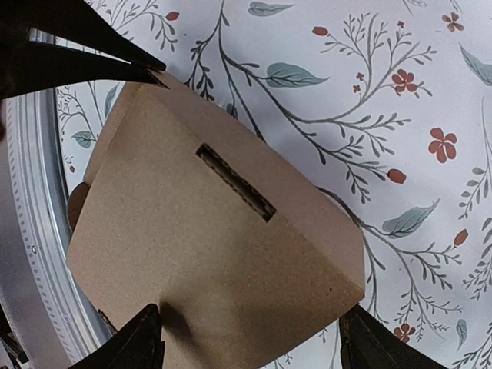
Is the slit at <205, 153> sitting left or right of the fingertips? Left, no doubt.
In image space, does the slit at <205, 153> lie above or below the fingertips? In the image, the slit at <205, 153> is above the fingertips.
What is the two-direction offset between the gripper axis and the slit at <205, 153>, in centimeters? Move 1.4 cm left and 6.2 cm up.
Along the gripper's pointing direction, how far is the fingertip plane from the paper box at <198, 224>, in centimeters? 0.6 cm.
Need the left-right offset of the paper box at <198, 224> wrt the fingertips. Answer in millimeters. 17 mm left, more or less.
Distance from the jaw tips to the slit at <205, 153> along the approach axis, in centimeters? 1.2 cm in the pointing direction.
